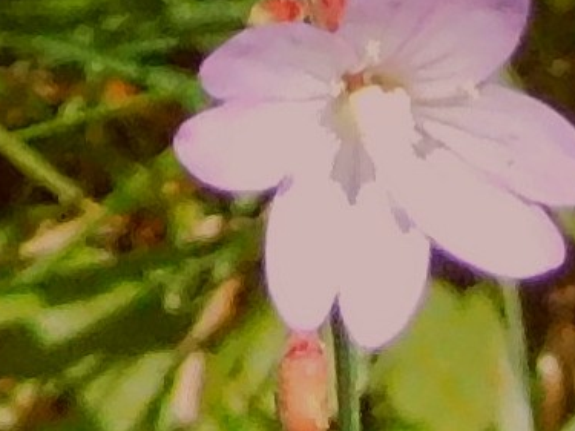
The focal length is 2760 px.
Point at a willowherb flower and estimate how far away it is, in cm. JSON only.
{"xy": [390, 140], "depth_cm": 10.1}
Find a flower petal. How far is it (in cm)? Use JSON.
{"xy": [456, 200], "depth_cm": 10.2}
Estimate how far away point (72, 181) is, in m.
0.138
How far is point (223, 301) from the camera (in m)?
0.133
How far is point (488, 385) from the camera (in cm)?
12.9
